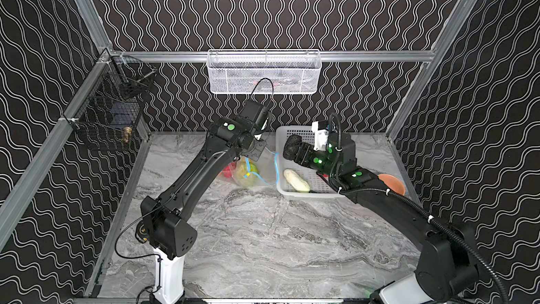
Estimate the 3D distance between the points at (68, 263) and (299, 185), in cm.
79.0
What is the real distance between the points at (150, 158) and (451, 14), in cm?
124.7
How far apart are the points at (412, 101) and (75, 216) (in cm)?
131.7
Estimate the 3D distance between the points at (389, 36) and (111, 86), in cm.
105.4
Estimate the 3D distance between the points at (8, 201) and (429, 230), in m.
0.85
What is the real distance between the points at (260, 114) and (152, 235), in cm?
36.4
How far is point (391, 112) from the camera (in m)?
1.17
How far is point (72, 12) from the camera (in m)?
0.79
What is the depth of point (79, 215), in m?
0.81
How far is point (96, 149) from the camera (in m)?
0.90
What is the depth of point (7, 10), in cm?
55.9
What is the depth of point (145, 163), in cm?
112.7
